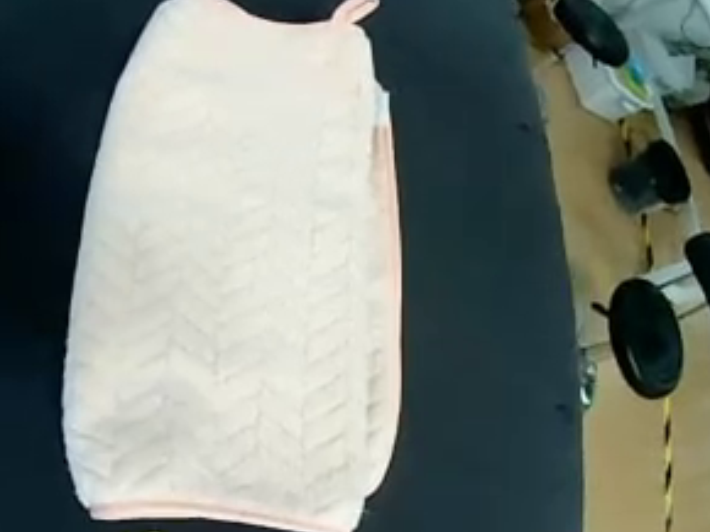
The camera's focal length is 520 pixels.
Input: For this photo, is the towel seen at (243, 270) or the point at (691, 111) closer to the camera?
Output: the towel seen at (243, 270)
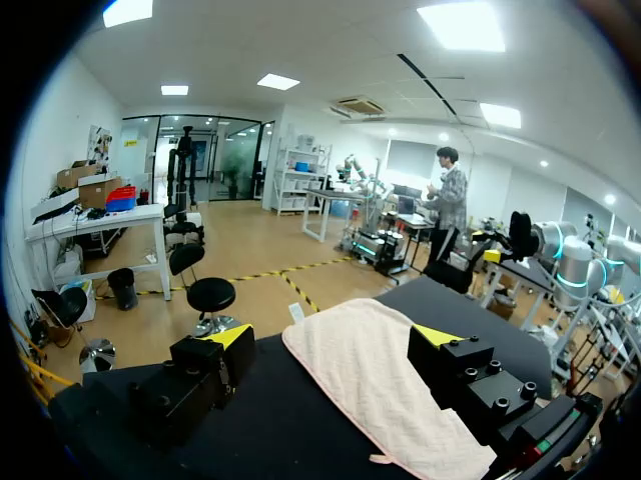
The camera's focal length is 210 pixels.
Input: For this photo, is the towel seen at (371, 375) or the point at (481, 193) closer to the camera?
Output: the towel seen at (371, 375)
